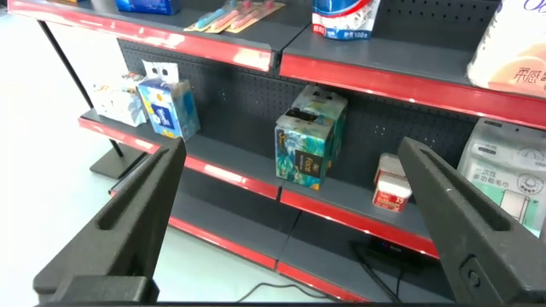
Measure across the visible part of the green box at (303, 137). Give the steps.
Real size ≈ 20.3 cm
Edges: (289, 181), (312, 114)
Apparent size = sqrt((312 - 289)^2 + (181 - 114)^2) = 71 px
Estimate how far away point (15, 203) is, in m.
1.404
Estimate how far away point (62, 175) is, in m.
1.538
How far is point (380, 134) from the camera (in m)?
0.853
